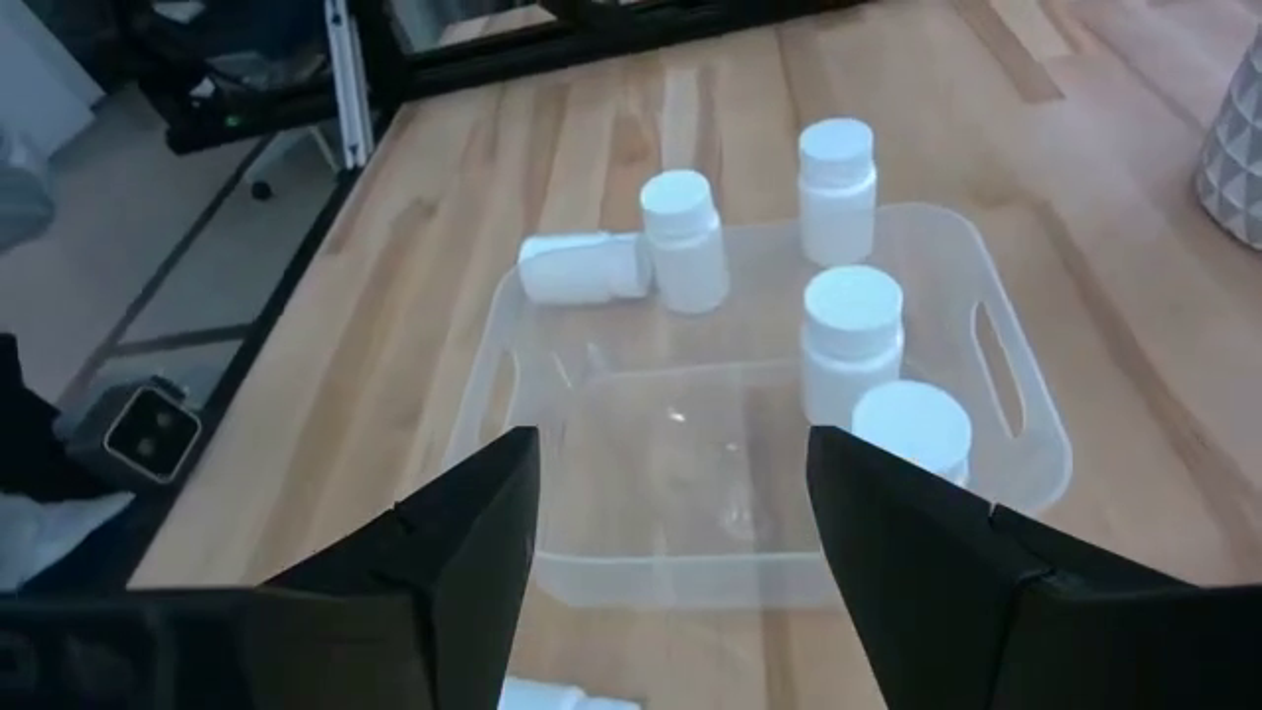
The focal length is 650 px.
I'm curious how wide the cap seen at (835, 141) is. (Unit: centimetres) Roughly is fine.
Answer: 3 centimetres.
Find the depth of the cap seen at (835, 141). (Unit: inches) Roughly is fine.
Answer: 13 inches.
